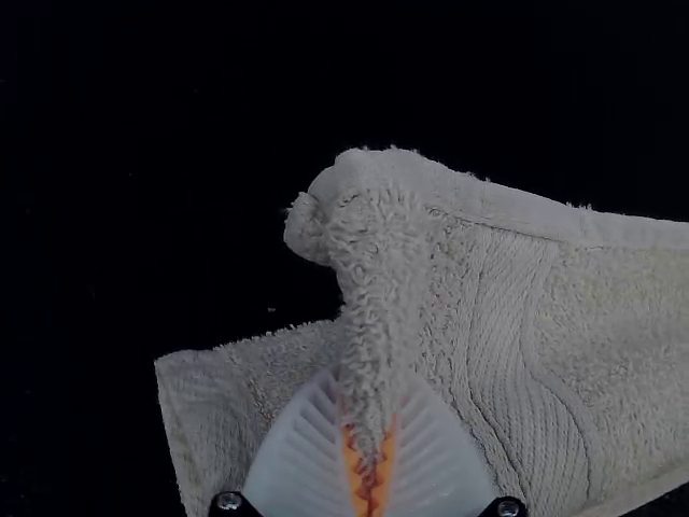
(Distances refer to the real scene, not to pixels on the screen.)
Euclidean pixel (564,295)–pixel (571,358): 1.9 cm
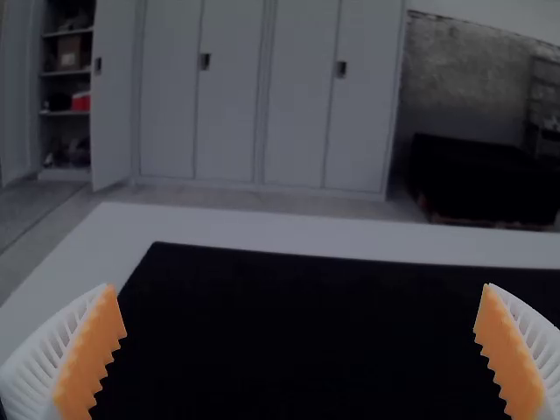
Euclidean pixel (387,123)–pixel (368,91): 27.4 cm
